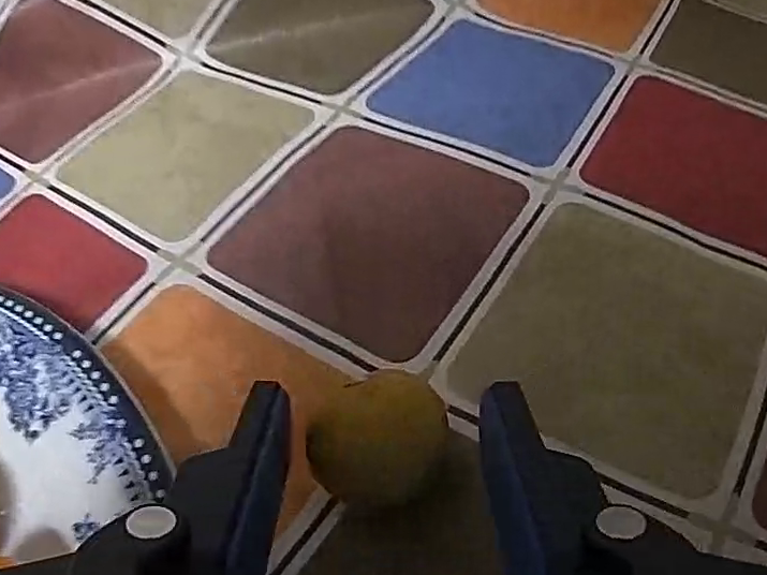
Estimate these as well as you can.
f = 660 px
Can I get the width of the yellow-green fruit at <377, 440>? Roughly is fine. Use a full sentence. Width-wise, the yellow-green fruit at <377, 440> comes in at 3 centimetres.
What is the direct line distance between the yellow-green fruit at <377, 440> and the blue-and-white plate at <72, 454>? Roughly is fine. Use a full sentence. Taking depth into account, the yellow-green fruit at <377, 440> and the blue-and-white plate at <72, 454> are 7 centimetres apart.
